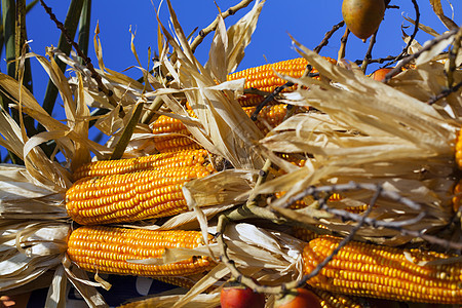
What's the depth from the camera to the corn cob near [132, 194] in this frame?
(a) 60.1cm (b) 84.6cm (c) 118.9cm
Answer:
b
